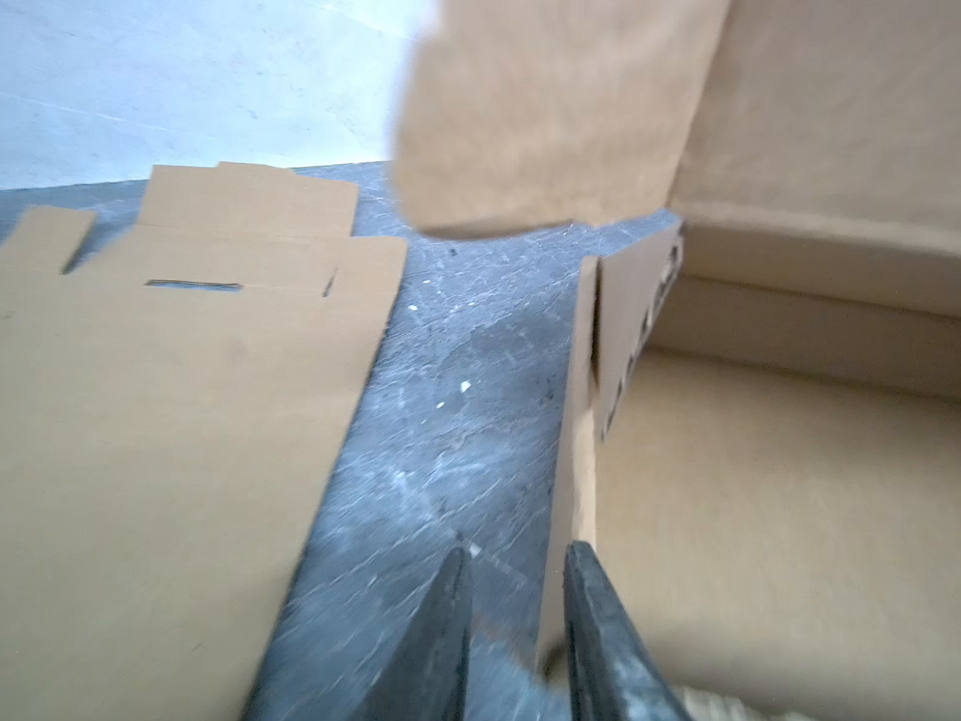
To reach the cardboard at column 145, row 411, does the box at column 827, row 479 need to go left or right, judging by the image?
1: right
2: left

2

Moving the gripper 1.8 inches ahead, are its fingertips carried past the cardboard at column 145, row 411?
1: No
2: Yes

1

